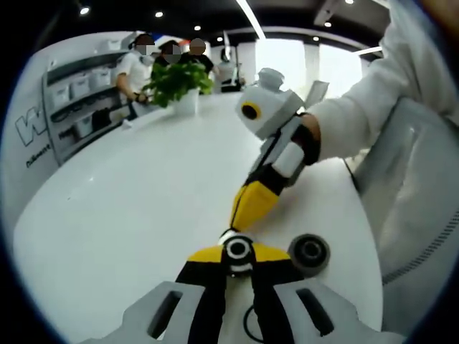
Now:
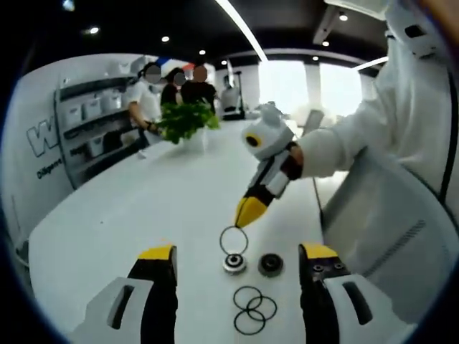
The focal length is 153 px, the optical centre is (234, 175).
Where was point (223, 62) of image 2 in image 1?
[219, 39]
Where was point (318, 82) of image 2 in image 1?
[317, 63]
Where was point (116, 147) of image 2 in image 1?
[105, 125]
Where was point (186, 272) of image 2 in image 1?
[158, 271]
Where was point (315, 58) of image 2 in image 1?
[316, 38]
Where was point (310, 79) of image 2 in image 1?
[309, 59]
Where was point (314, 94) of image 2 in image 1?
[312, 75]
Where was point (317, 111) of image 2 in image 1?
[321, 82]
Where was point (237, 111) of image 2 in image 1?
[233, 83]
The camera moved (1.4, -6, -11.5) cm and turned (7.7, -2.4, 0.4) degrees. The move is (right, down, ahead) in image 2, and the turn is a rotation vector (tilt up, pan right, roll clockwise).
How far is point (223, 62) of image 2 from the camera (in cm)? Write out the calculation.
Match in image 1: (219, 39)
Lens distortion: too large to triangulate
Depth ≈ 408.4 cm
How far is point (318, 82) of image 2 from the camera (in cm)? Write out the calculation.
Match in image 1: (317, 63)
Lens distortion: too large to triangulate
Depth ≈ 364.4 cm
